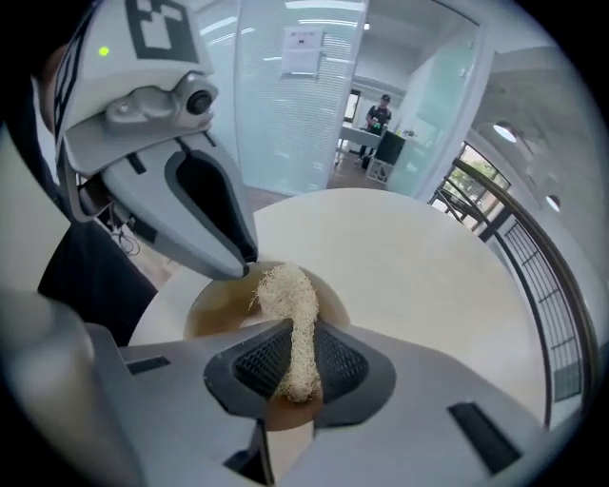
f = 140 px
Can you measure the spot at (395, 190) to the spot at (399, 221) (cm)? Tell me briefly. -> The real-world distance between the spot at (395, 190) and the spot at (399, 221) is approximately 184.6 cm.
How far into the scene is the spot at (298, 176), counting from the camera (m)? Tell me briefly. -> Looking through the camera, the spot at (298, 176) is about 1.477 m away.
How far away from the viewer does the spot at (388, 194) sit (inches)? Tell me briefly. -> The distance from the camera to the spot at (388, 194) is 14.1 in.
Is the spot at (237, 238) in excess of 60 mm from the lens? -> yes
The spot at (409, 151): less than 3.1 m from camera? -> yes
